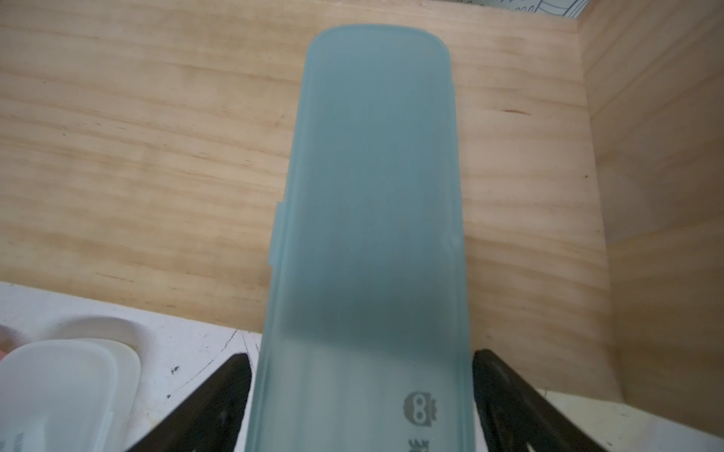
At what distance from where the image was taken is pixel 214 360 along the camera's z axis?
0.530ft

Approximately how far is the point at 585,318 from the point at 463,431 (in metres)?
0.072

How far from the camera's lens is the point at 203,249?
0.385 feet

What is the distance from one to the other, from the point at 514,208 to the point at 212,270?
14.5 centimetres

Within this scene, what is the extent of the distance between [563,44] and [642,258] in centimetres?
12.6

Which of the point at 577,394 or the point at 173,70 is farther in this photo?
the point at 173,70

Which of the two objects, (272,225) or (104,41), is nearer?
(272,225)

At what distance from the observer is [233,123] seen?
0.451 feet

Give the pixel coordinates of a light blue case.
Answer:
(372, 196)

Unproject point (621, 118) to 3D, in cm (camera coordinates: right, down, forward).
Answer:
(12.5, -4.5, 12.0)

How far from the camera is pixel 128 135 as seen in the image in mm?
135

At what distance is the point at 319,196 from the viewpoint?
4.17 inches

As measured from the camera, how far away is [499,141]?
134 mm

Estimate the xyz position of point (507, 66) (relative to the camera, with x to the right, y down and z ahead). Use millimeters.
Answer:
(88, -85, 149)

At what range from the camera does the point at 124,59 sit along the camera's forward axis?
0.151m

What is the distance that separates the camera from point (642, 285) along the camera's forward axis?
10.0cm

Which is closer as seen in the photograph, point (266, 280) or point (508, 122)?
point (266, 280)

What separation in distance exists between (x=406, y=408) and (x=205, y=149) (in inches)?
5.60
